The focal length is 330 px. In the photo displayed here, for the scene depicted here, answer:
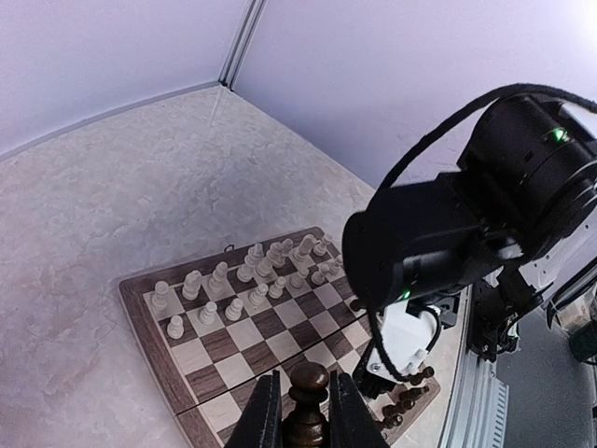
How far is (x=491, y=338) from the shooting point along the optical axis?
49.2cm

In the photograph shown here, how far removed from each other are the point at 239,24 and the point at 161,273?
637 millimetres

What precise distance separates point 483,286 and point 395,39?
53.3 cm

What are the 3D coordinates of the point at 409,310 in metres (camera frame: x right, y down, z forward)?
(0.092, 0.072, 0.260)

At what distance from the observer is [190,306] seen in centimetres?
31.4

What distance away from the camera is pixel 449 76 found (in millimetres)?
567

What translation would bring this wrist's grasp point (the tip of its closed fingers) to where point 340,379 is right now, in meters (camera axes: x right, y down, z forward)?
(0.010, -0.007, -0.008)

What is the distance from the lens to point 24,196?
1.052ft

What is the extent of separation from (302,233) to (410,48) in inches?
17.50

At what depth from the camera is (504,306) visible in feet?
1.633

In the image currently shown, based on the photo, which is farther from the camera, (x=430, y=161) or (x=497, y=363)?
(x=430, y=161)

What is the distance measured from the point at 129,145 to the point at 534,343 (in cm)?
87.2

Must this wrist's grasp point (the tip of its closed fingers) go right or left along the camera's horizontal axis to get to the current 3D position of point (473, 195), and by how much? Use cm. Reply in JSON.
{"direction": "right", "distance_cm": 9.6}

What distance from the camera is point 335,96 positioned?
0.703 metres

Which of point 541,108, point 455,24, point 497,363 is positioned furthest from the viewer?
point 455,24

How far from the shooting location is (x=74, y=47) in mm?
372

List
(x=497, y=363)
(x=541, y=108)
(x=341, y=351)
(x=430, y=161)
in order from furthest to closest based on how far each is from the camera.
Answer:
1. (x=430, y=161)
2. (x=497, y=363)
3. (x=341, y=351)
4. (x=541, y=108)

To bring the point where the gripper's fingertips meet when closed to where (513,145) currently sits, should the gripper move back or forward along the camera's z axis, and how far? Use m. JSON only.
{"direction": "forward", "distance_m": 0.052}

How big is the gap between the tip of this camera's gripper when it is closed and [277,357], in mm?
237

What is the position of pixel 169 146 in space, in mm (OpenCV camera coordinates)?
(-214, -129, 504)

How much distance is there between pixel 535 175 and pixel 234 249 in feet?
1.068

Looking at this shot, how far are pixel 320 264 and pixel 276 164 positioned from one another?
0.239 m

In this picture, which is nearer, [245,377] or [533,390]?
[245,377]

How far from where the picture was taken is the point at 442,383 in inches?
15.86

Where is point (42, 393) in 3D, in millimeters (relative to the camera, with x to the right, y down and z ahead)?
(-232, 152, 206)

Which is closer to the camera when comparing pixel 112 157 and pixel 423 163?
pixel 112 157

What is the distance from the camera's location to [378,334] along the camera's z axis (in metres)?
0.228
